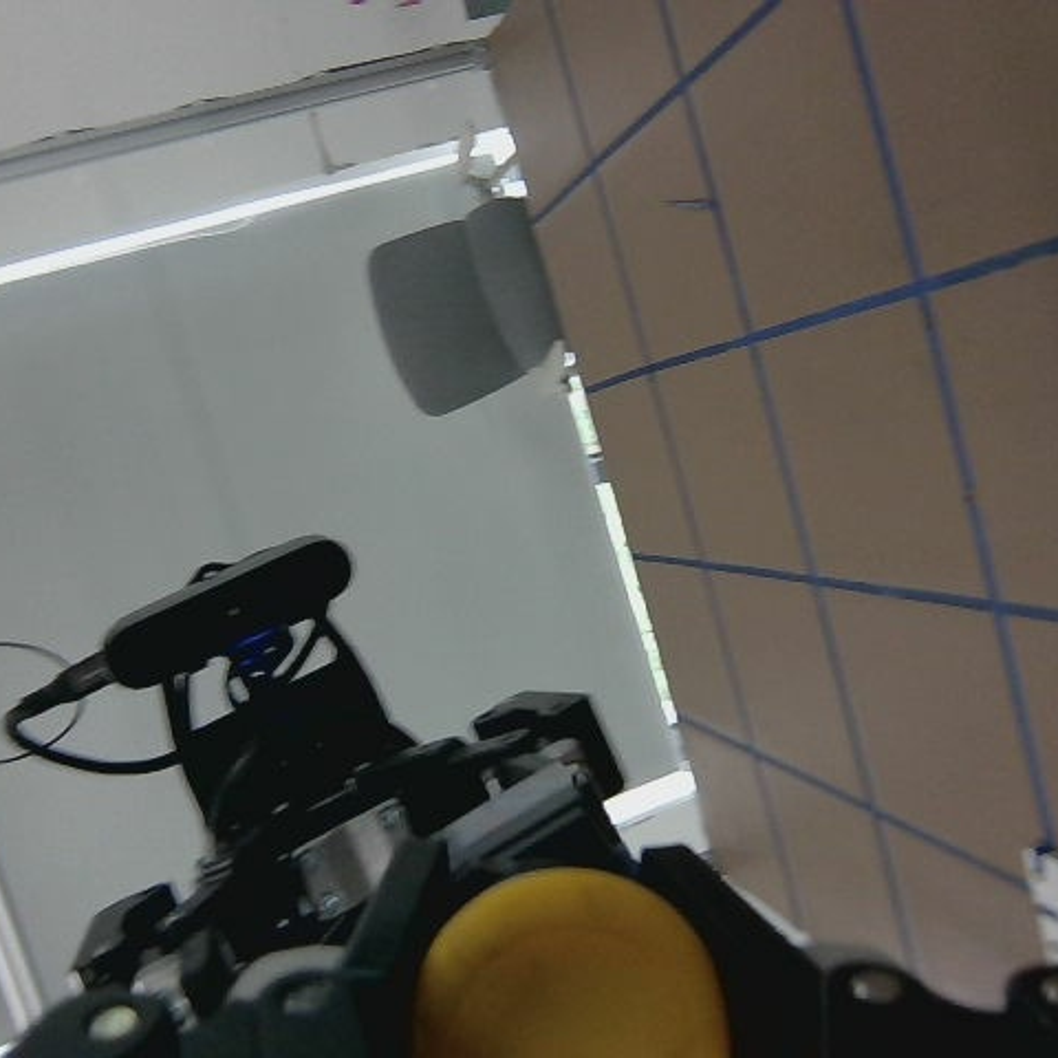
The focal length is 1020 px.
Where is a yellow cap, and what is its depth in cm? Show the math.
Pixel: (567, 959)
Endpoints: (424, 963), (710, 963)
Size in the image = 710 - 424 = 286 px
Physical size ~ 3.5 cm
Depth = focal length * physical size / size in the image = 1020 * 3.5 / 286 = 12.5 cm
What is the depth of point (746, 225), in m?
0.90
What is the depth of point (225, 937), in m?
0.25
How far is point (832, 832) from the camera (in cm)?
112.2
